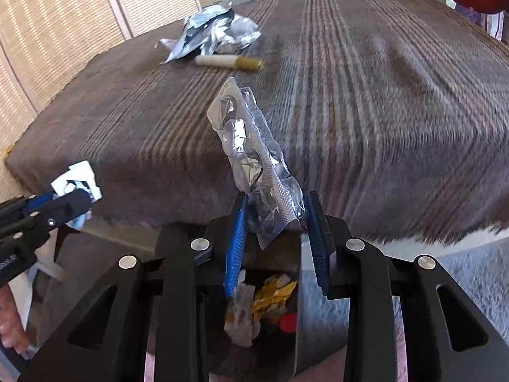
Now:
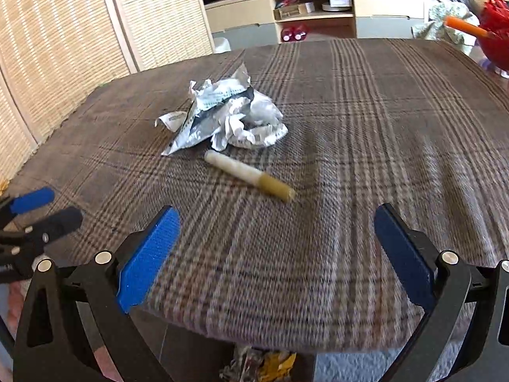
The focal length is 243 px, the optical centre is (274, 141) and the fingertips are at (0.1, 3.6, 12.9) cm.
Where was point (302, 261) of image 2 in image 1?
[267, 98]
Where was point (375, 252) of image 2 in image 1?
[328, 89]
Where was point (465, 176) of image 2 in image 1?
[409, 52]
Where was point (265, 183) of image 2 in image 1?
[241, 62]
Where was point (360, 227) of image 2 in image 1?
[315, 77]
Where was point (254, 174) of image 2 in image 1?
[233, 59]
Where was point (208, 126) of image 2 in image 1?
[198, 40]
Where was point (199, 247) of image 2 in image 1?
[186, 108]
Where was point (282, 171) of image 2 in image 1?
[255, 58]
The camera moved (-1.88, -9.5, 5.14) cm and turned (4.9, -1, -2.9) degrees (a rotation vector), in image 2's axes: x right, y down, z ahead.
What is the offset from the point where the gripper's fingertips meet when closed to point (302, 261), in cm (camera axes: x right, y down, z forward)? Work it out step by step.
In image 1: (267, 98)
Lens distortion: too large to triangulate
Depth by eye ≈ 14.3 cm
Right of the camera ≈ 1.8 cm
Down from the camera ≈ 7.8 cm
From the fingertips = (right, down, depth) - fingertips = (1.8, 7.8, 14.3) - (0.1, 3.6, 12.9) = (1.7, 4.2, 1.4) cm
Is that point where the fingertips would close? no
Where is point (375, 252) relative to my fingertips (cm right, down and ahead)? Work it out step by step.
In image 1: (328, 89)
Lens distortion: too large to triangulate
Depth by eye ≈ 13.6 cm
Right of the camera ≈ 6.6 cm
Down from the camera ≈ 7.2 cm
From the fingertips = (right, down, depth) - fingertips = (6.6, 7.2, 13.6) - (0.1, 3.6, 12.9) = (6.5, 3.6, 0.7) cm
Is that point where the fingertips would close? no
